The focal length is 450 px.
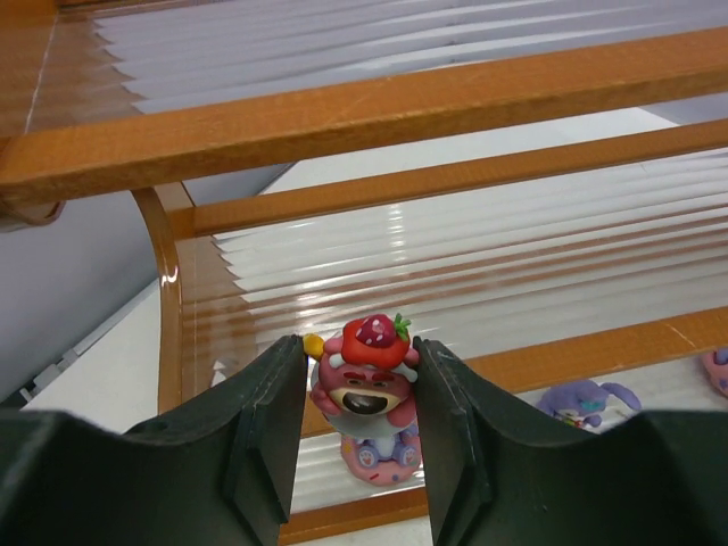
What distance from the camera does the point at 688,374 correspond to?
0.364m

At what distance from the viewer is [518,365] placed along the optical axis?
214mm

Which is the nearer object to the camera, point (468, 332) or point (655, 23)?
point (655, 23)

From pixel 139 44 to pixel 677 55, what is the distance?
15.6 cm

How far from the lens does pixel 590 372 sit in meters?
0.213

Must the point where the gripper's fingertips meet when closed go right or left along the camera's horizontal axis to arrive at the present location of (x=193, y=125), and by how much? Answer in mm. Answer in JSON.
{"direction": "left", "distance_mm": 39}

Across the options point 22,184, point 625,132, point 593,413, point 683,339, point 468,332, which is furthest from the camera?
point 625,132

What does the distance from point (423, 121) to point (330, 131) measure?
0.93 inches

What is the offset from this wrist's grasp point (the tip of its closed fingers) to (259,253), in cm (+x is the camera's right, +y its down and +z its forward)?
(-9.5, -3.6, 28.5)

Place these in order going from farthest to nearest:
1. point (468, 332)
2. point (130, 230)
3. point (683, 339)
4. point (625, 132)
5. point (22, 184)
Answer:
1. point (625, 132)
2. point (130, 230)
3. point (468, 332)
4. point (683, 339)
5. point (22, 184)

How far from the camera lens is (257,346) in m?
0.234

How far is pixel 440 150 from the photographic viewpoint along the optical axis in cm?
49.7

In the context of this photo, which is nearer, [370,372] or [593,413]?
[370,372]

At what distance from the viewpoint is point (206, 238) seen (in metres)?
0.263

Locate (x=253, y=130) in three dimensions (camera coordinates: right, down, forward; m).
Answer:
(-0.027, -0.035, 0.110)

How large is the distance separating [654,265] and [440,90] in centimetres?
39.3

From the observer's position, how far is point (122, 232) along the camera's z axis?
1.354 ft

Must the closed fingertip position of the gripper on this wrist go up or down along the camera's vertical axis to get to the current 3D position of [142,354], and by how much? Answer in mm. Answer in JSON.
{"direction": "down", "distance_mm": 54}

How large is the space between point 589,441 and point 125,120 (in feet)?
0.406

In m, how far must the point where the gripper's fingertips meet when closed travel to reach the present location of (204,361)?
0.105

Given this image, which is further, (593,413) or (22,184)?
(593,413)

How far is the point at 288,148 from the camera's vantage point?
110 millimetres

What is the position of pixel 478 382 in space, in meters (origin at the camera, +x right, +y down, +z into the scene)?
(0.027, 0.026, 0.105)

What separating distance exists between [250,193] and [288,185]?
6.1cm

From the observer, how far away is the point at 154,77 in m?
0.130

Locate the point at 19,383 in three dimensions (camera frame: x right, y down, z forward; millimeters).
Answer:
(-306, 101, 397)

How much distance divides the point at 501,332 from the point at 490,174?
161 mm
